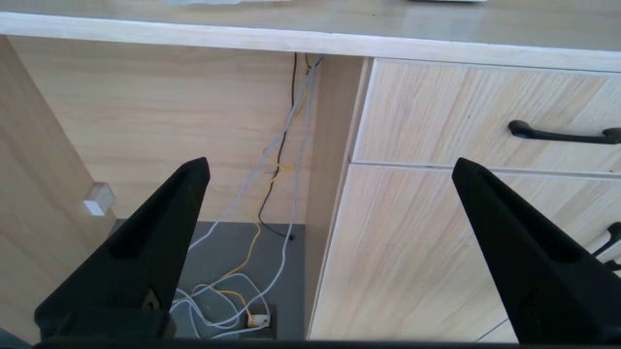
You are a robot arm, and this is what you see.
In camera coordinates, the spot at pixel (579,24) has a depth of 30.8 cm.
The depth of the drawer handle at pixel (562,137) is 34.4 cm.
For the spot at pixel (456,328) versus the spot at pixel (269,219), the deeper object is the spot at pixel (269,219).
Between the spot at pixel (459,106) and the spot at pixel (20,96), the more distant from the lens is the spot at pixel (20,96).
